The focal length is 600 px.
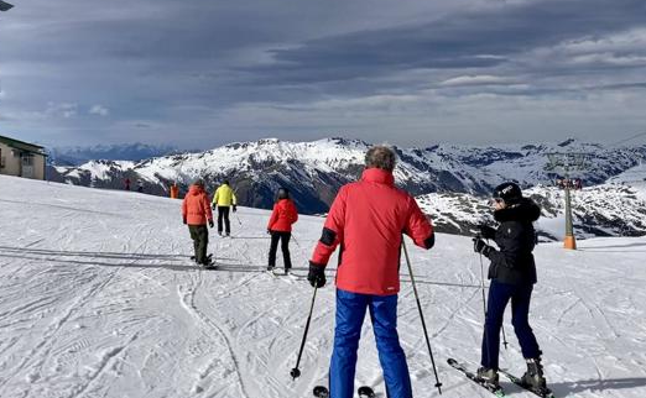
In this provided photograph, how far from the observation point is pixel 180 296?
1056cm

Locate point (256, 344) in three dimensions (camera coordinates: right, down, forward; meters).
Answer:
(-0.86, 1.88, 7.73)

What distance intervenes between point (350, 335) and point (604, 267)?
15.7 m

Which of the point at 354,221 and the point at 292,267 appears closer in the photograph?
the point at 354,221

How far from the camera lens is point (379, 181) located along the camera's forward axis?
5.15 metres

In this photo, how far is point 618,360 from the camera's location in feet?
25.9

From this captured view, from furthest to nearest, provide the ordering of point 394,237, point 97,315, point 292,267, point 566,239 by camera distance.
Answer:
point 566,239
point 292,267
point 97,315
point 394,237

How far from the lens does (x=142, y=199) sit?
1448 inches

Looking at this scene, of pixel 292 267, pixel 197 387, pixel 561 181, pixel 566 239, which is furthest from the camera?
pixel 561 181

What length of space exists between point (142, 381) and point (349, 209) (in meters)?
2.92

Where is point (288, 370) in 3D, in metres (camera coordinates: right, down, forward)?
(-0.39, 1.94, 6.76)

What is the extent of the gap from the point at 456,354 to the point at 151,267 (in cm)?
797

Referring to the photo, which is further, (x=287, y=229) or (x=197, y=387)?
(x=287, y=229)

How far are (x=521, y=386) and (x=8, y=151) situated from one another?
189 ft

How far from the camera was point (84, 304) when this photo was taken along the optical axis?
9.46 meters

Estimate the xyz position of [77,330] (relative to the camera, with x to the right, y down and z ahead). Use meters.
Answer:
(-3.23, 1.74, 7.88)

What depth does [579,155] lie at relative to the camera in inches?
1499

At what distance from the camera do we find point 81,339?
7481 mm

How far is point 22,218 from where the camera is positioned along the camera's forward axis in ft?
69.9

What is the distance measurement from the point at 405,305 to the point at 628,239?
2315cm

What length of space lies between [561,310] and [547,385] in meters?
4.84

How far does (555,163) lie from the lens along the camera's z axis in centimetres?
3933
